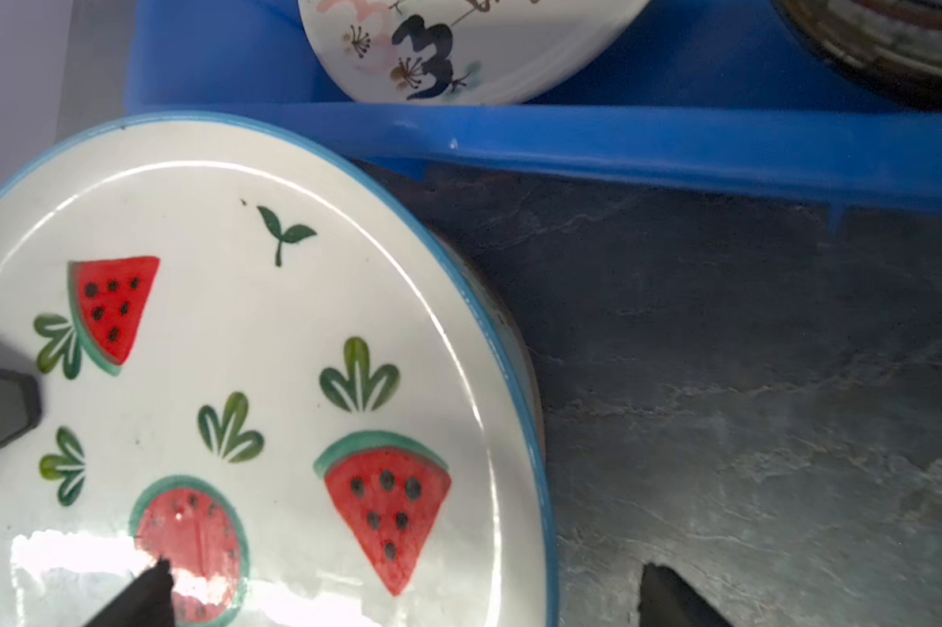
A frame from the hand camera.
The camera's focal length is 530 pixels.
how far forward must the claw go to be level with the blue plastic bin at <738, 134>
3.7 cm more.
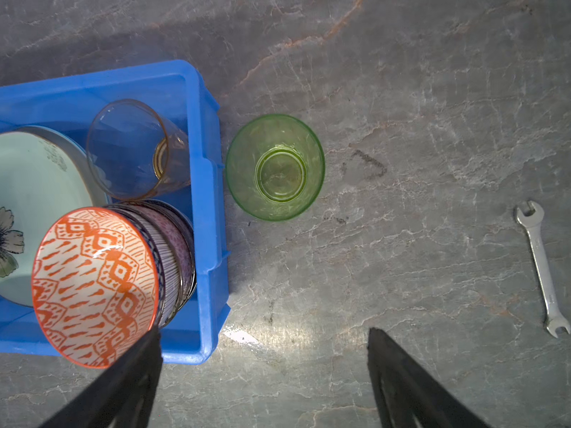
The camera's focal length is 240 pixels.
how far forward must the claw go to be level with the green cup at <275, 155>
22.0 cm more.
